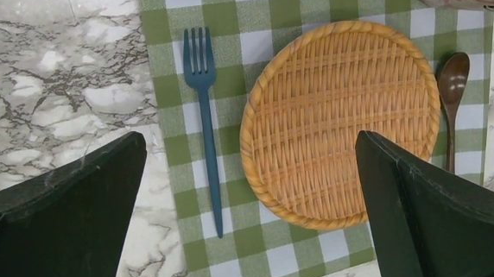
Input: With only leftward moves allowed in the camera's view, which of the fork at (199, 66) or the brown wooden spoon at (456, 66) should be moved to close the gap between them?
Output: the brown wooden spoon
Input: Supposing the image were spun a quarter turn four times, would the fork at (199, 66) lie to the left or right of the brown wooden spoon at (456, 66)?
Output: left
